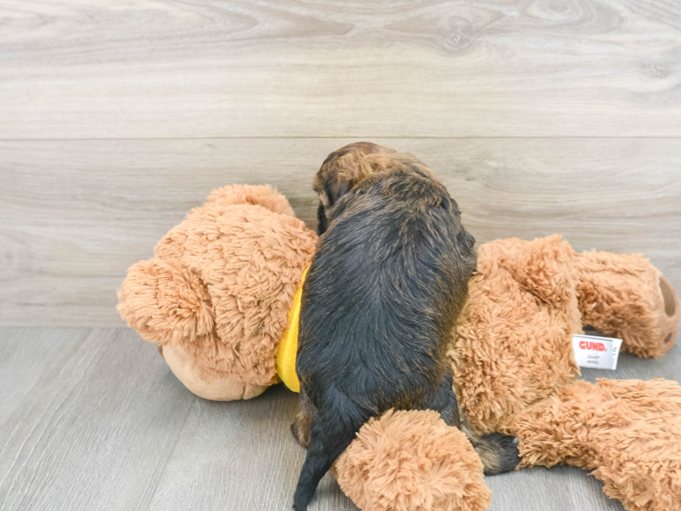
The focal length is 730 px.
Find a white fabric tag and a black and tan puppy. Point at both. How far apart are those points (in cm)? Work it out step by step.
White fabric tag: at (596, 351), depth: about 64.5 cm
Black and tan puppy: at (381, 307), depth: about 50.7 cm
Difference in the image plane: about 19.5 cm
Depth difference = 64.5 - 50.7 = 13.8 cm
Total distance = sqrt(difference in the image plane^2 + depth difference^2) = sqrt(19.5^2 + 13.8^2) = 23.9 cm
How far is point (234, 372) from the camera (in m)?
0.590
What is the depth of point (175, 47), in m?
0.616
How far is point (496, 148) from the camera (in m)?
0.645
